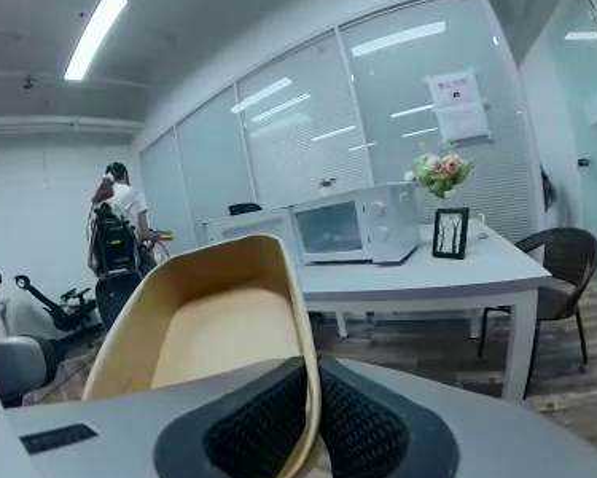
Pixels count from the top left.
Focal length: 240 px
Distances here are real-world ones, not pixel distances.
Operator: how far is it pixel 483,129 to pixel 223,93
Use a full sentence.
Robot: The actual distance between pixel 483,129 and pixel 223,93 is close to 231 centimeters.
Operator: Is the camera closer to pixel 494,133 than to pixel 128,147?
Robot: Yes.
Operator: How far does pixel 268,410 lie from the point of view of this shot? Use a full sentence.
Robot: The camera sees pixel 268,410 at a depth of 8 centimeters.
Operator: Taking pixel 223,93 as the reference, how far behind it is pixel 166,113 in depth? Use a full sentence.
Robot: From the camera, pixel 166,113 is more distant than pixel 223,93 by 50 centimeters.
